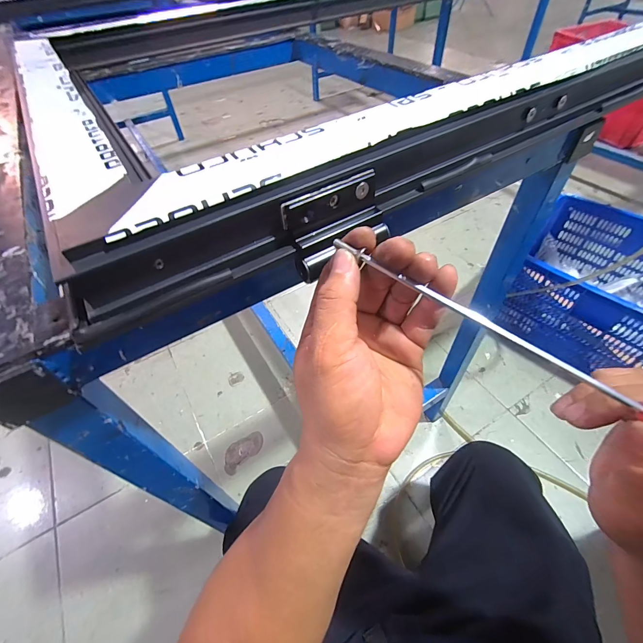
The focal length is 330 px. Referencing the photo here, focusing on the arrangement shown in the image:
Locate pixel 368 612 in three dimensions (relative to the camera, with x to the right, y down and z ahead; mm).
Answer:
(62, 379, 436)

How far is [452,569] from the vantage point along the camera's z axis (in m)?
0.485

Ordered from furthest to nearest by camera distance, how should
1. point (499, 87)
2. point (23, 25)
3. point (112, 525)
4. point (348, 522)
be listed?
point (23, 25)
point (112, 525)
point (499, 87)
point (348, 522)

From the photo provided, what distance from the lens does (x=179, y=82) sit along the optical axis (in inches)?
26.26

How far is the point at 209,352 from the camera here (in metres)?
1.159

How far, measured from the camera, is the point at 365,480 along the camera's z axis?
0.684 ft

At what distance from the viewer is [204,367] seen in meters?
1.132

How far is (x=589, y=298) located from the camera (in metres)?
0.916

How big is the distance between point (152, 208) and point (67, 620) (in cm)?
100.1

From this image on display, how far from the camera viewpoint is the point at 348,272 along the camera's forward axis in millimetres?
197

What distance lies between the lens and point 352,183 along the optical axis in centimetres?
23.6

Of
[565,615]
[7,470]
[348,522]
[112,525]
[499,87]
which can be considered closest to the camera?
[348,522]

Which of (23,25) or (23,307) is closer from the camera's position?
(23,307)

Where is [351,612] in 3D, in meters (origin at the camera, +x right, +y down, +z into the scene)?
(0.038, 0.375, 0.431)

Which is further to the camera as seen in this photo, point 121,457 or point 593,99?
point 593,99

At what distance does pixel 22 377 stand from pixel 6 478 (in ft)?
3.573

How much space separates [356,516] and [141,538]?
869 millimetres

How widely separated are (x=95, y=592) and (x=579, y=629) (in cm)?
93.3

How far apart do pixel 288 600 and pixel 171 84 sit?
84.2cm

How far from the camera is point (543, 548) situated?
0.474 m

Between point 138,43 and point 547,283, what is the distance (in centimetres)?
114.1

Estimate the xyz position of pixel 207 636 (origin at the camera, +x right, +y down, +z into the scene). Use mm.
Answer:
(-86, 236, 251)

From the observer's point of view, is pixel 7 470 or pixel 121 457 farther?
pixel 7 470
